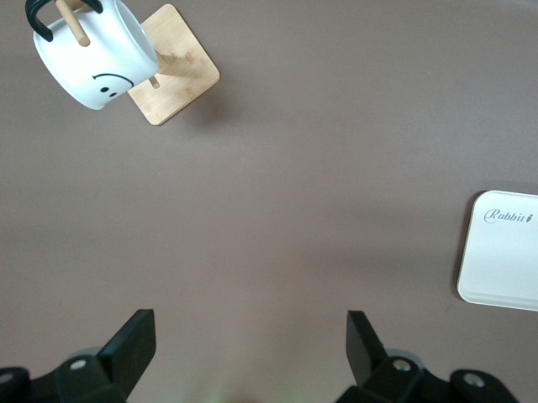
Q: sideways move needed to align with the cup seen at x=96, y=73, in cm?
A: Estimate: 16.9 cm to the left.
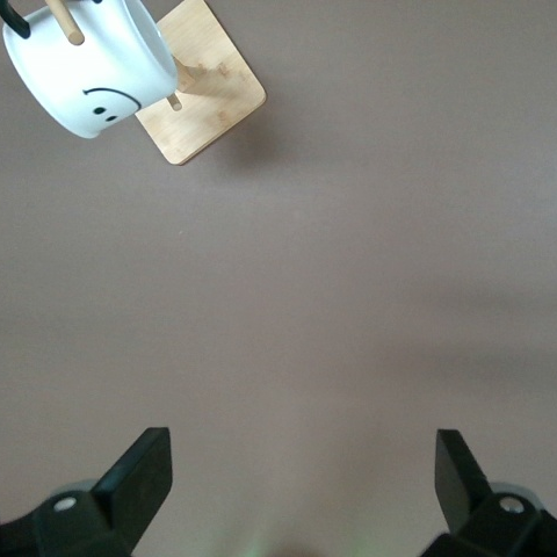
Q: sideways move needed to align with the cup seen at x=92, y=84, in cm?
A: Estimate: 16.4 cm to the left.
